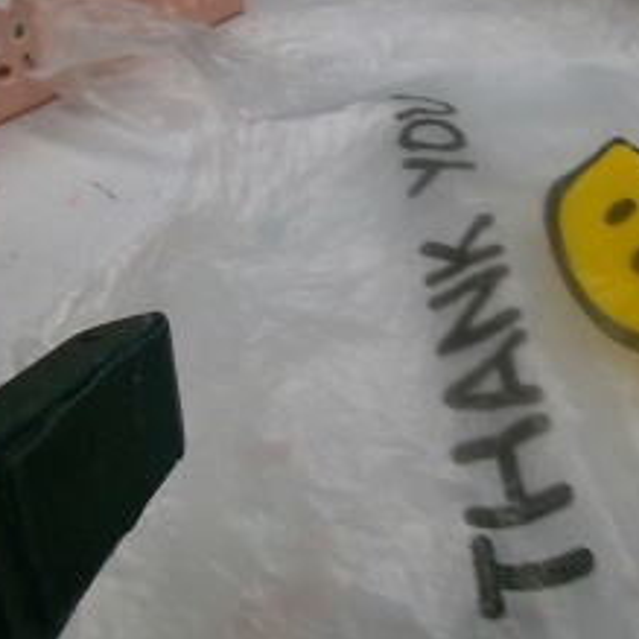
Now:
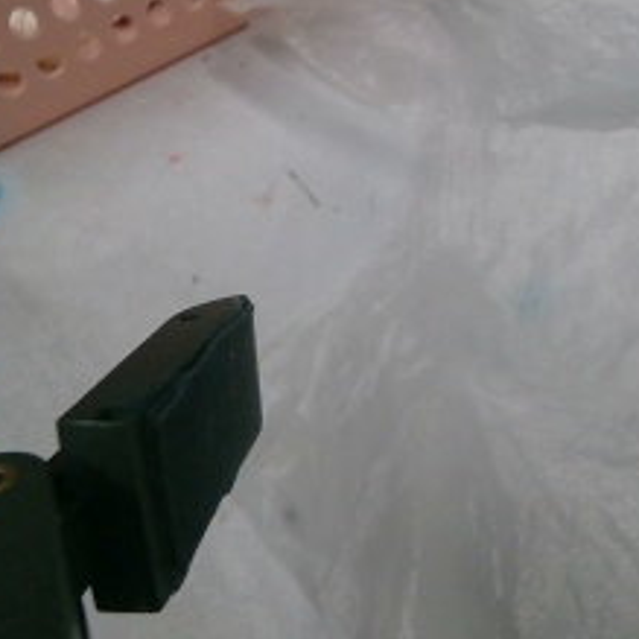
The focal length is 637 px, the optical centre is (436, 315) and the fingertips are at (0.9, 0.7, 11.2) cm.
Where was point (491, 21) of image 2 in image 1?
[238, 67]
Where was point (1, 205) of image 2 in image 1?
out of view
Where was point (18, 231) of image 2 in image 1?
out of view
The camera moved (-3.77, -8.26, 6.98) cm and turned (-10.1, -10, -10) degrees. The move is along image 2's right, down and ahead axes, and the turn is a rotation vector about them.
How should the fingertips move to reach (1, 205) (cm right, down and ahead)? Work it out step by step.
Match in image 1: out of view, so can't triangulate
Depth by eye ≈ 21.7 cm
Right of the camera ≈ -15.0 cm
Down from the camera ≈ -3.8 cm
Offset = (right, down, depth) - fingertips = (-15.0, -3.8, 21.7) - (0.9, 0.7, 11.2) = (-15.9, -4.5, 10.5) cm
Between the fingers? no
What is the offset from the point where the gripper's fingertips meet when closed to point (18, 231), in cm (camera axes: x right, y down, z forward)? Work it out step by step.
Match in image 1: out of view, so can't triangulate
Depth by eye ≈ 20.8 cm
Right of the camera ≈ -13.8 cm
Down from the camera ≈ -2.8 cm
Offset = (right, down, depth) - fingertips = (-13.8, -2.8, 20.8) - (0.9, 0.7, 11.2) = (-14.7, -3.5, 9.6) cm
Between the fingers? no
